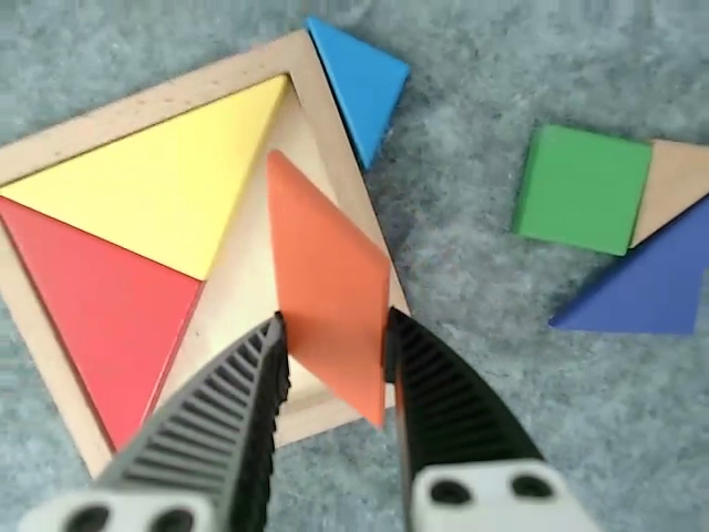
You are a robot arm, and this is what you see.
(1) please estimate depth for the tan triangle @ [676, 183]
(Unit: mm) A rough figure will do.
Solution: About 152 mm from the camera.
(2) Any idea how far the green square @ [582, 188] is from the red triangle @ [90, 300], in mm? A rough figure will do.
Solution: About 160 mm, straight-line.
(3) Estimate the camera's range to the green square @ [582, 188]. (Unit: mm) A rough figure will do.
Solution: Looks like 150 mm.
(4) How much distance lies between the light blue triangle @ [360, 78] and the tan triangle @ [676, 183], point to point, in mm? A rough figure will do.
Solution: About 101 mm apart.
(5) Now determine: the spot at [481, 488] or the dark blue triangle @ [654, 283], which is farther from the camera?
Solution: The dark blue triangle @ [654, 283] sits farther back.
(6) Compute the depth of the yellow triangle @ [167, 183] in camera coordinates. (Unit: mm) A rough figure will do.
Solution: Roughly 159 mm from the viewpoint.
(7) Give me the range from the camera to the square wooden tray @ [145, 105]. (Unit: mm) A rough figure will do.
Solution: Roughly 152 mm.
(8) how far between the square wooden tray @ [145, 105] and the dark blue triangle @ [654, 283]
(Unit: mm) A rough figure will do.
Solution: They're about 165 mm apart.
